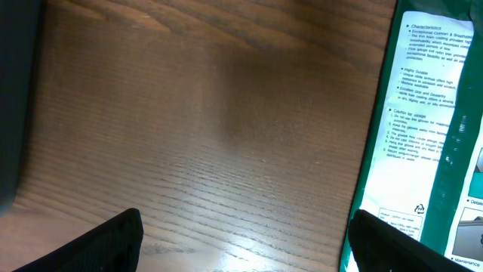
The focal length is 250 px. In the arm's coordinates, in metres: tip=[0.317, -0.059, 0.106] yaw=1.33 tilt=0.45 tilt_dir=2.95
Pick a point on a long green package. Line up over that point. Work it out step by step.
Long green package: at (419, 188)
Going straight down, the gripper lands at: (244, 175)
Offset right in the picture ≈ 0.138 m
Offset up in the picture ≈ -0.005 m
Picture right, in the arm's axes = (cos(yaw), sin(yaw)) = (cos(1.33), sin(1.33)) = (0.238, 0.971)
Picture up, in the arm's axes = (-sin(yaw), cos(yaw)) = (-0.971, 0.238)
Move = offset right * picture right + offset up * picture up = 0.138 * (0.238, 0.971) + (-0.005) * (-0.971, 0.238) = (0.038, 0.133) m
Target = tip + move = (0.317, -0.059) + (0.038, 0.133) = (0.355, 0.074) m
Distance to move = sqrt(0.038^2 + 0.133^2) = 0.138 m
Lined up before the move (within 0.02 m)? 0.138 >= 0.02, so no
